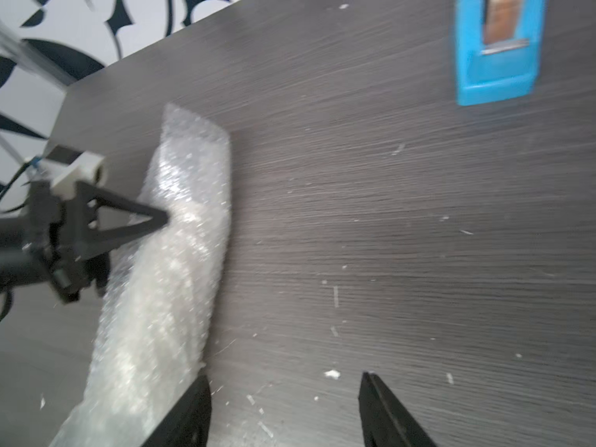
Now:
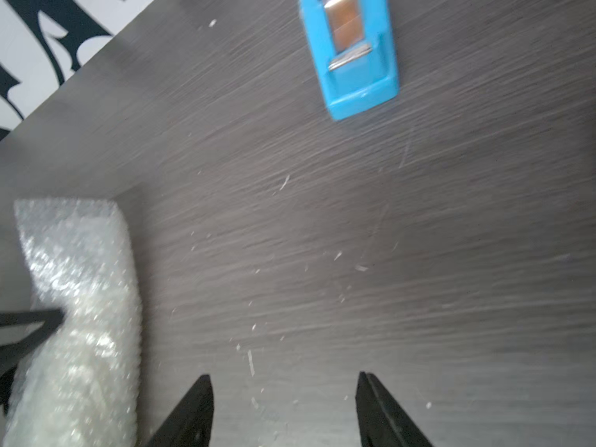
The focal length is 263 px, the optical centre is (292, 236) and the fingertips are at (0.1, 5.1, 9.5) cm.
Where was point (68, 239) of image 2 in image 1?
[194, 151]
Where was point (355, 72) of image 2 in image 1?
[500, 63]
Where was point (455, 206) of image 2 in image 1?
[575, 194]
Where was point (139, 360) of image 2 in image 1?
[221, 276]
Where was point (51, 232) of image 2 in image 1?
[184, 139]
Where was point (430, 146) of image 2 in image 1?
[555, 141]
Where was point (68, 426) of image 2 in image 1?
[164, 308]
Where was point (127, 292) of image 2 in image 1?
[225, 214]
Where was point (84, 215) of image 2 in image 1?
[207, 136]
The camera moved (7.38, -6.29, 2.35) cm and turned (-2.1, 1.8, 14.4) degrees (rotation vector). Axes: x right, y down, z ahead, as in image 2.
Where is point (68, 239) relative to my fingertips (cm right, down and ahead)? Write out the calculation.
Same point in image 1: (194, 151)
Lens distortion: small
With the camera's turn undone = (194, 151) rotated by (2.1, -1.8, -14.4) degrees = (164, 168)
Disparity in x = 164 - 68 = 96 px
Pixels from centre = 164 - 292 = -128 px
Depth = (focal length * move right - pixels from centre * move ahead) / disparity = (263 * 7.38 - (-128) * 2.35) / 96 = (1940.94 - (-300.8)) / 96 = 2241.74 / 96 = 23.4 cm
Right of the camera = (x - centre x) * depth / focal length = (68 - 292) * 23.4 / 263 = -19.9 cm
Down from the camera = (y - centre y) * depth / focal length = (239 - 236) * 23.4 / 263 = 0.3 cm
Offset = (right, down, depth) - fingertips = (-19.9, 0.3, 23.4) - (0.1, 5.1, 9.5) = (-20.0, -4.8, 13.9) cm
If I closed now, would that point be between the fingertips? no
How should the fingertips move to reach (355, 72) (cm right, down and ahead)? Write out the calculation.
Same point in image 1: (500, 63)
Lens distortion: small
With the camera's turn undone = (500, 63) rotated by (2.1, -1.8, -14.4) degrees = (442, 7)
Disparity in x = 442 - 355 = 87 px
Pixels from centre = 442 - 292 = 150 px
Depth = (focal length * move right - pixels from centre * move ahead) / disparity = (263 * 7.38 - 150 * 2.35) / 87 = (1940.94 - 352.5) / 87 = 1588.44 / 87 = 18.3 cm
Right of the camera ≈ 4.5 cm
Down from the camera ≈ -10.7 cm
Offset = (right, down, depth) - fingertips = (4.5, -10.7, 18.3) - (0.1, 5.1, 9.5) = (4.4, -15.8, 8.8) cm
If I closed now, would that point be between the fingertips? no
